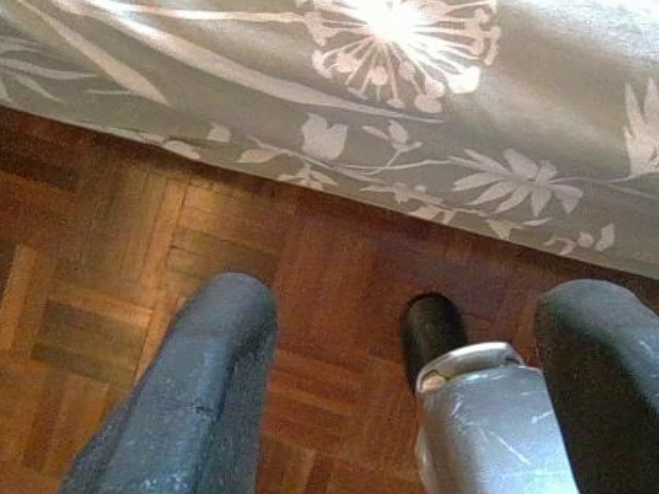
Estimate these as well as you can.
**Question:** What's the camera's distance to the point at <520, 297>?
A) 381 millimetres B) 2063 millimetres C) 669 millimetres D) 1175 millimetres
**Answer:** C

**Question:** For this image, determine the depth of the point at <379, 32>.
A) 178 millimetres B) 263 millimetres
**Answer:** B

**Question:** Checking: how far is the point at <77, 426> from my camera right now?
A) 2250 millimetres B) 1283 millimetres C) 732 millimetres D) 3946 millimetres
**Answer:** C

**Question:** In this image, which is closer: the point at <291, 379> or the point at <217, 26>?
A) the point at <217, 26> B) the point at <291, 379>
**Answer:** A

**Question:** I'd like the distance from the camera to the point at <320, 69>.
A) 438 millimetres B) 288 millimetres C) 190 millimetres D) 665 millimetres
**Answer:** B

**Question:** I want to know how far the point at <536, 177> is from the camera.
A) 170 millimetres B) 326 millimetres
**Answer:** B

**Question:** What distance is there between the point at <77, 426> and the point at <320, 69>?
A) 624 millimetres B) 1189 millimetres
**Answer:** A

